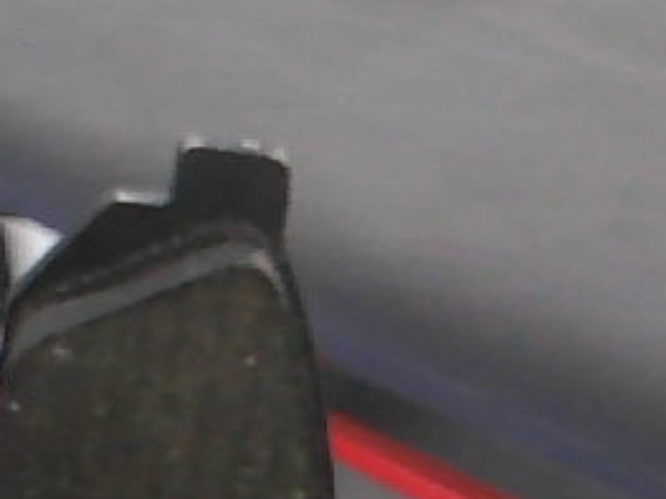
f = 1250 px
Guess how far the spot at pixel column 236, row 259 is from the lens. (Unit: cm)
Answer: 11.7cm
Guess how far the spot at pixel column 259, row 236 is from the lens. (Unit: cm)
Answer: 12.1cm
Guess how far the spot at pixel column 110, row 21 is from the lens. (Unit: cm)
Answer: 94.5cm
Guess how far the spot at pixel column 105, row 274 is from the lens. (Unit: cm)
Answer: 11.9cm
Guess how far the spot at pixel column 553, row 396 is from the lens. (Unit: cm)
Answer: 66.3cm
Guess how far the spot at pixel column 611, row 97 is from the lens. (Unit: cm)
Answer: 88.6cm
